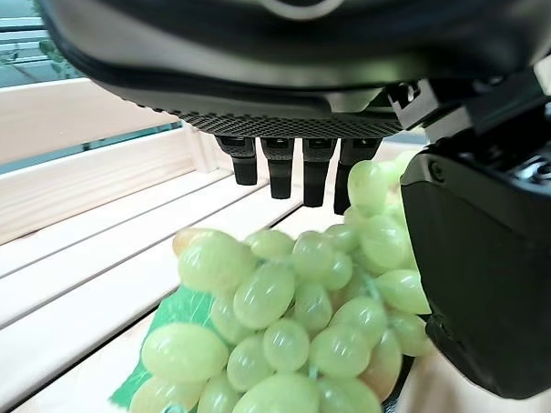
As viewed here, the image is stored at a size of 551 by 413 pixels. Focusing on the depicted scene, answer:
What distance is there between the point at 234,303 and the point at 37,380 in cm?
11.7

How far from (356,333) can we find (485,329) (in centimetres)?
3.8

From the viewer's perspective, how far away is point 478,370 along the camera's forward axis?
0.216 ft

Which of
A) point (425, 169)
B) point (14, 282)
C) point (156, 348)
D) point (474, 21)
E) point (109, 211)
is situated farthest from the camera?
point (109, 211)

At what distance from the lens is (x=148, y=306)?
0.580ft

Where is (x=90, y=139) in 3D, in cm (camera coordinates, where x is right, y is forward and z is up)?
(-19.3, 31.0, 7.0)

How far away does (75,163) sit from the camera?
29.4 cm

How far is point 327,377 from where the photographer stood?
8.3 centimetres

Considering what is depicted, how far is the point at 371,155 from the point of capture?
12.5 centimetres

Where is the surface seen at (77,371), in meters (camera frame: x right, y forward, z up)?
(-0.096, 0.138, -0.081)

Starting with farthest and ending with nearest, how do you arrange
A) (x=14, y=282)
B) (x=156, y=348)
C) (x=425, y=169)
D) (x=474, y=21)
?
1. (x=14, y=282)
2. (x=156, y=348)
3. (x=425, y=169)
4. (x=474, y=21)

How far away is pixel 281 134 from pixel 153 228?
0.689 ft

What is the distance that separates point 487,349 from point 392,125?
0.209 ft

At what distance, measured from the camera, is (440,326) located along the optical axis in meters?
0.07

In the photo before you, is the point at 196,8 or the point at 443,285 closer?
the point at 196,8

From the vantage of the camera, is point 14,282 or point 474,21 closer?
point 474,21

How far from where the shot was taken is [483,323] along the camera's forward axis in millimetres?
61

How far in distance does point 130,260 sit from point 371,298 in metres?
0.19

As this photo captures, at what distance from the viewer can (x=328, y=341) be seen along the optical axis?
0.09 metres

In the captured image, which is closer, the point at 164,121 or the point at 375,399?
the point at 375,399

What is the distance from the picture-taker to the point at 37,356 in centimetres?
14.8

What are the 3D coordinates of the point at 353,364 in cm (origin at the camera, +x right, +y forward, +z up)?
(2.5, 8.3, -4.9)

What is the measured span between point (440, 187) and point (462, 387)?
0.334 ft
